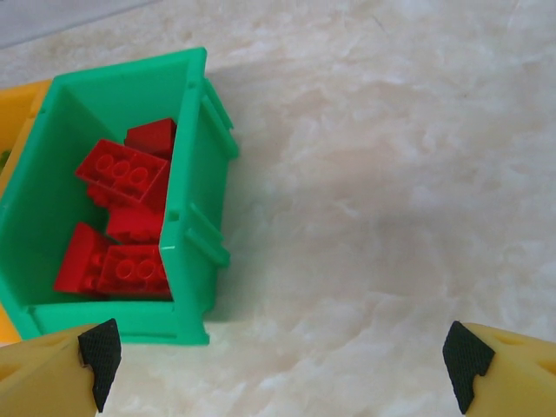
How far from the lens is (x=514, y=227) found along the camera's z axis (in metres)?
0.204

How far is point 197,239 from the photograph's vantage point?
18.0 cm

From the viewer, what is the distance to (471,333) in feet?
0.268

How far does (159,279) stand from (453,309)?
0.177 m

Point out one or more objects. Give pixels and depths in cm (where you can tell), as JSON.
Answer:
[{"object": "marbled table", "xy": [373, 174], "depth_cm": 24.2}, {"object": "green bin", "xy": [195, 200]}]

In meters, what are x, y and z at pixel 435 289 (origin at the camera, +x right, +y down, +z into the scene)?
(0.093, 0.046, 0.200)

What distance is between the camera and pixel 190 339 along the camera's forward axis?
0.619ft

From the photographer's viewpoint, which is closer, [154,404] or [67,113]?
[154,404]

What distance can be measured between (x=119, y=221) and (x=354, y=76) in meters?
0.217

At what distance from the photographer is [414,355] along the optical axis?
187mm

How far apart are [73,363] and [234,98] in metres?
0.270

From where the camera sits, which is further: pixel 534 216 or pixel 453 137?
pixel 453 137

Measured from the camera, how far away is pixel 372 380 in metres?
0.187

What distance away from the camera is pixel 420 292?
0.659ft

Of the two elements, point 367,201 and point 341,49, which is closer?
point 367,201

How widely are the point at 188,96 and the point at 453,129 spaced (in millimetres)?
184

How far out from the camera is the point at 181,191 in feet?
0.578

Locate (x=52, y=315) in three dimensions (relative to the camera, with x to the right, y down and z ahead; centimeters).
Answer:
(-13.4, 6.1, 20.1)
